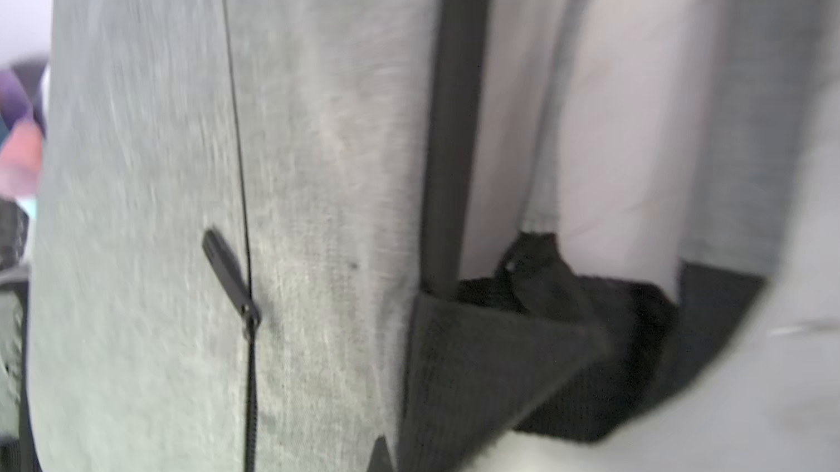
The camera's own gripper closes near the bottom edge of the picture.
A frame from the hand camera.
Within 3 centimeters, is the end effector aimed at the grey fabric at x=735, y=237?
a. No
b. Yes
a.
